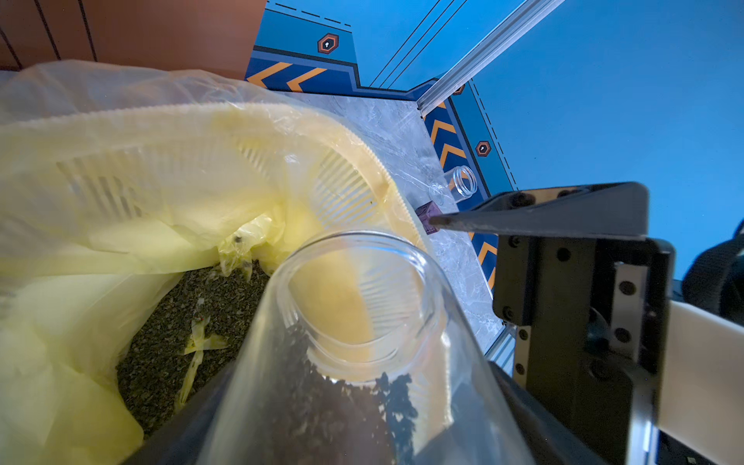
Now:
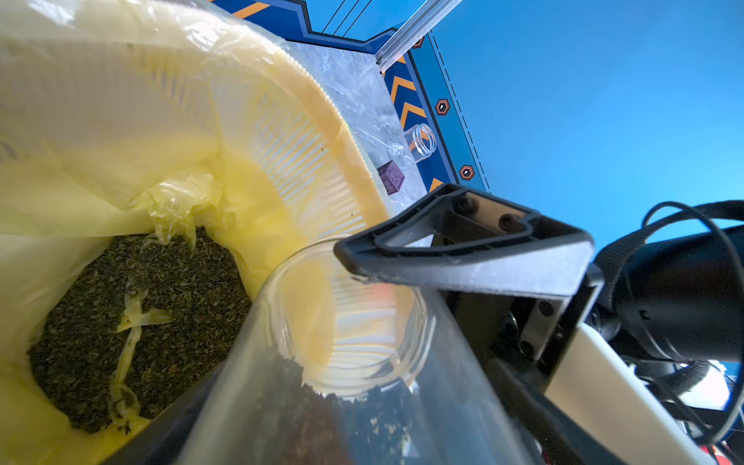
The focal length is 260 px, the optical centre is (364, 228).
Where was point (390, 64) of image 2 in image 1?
[430, 109]
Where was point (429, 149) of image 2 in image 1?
[470, 190]
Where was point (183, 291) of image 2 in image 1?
[238, 319]
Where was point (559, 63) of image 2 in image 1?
[610, 105]
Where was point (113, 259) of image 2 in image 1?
[185, 288]
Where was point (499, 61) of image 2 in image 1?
[543, 104]
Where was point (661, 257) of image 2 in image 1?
moved
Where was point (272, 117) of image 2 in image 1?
[330, 177]
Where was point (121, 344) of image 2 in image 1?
[186, 366]
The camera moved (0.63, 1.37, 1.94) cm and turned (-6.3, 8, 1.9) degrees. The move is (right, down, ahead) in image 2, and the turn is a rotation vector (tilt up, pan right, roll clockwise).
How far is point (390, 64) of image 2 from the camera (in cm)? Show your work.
Match in image 1: (430, 109)
Lens distortion: small, but non-square pixels can throw off triangulation
Depth by eye ≈ 80.5 cm
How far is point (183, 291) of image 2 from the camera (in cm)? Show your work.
Match in image 1: (238, 319)
Lens distortion: small
Corrected for the turn = (238, 319) rotated by (6.3, -8, -1.9) degrees = (198, 299)
Parallax in x = 198 - 183 = 15 px
Pixels from centre = 198 - 364 = -166 px
Depth = (focal length · move right - pixels from centre · move ahead) / parallax = (260 · 0.63 - (-166) · 1.94) / 15 = (163.8 - (-322.04)) / 15 = 485.84 / 15 = 32.4 cm
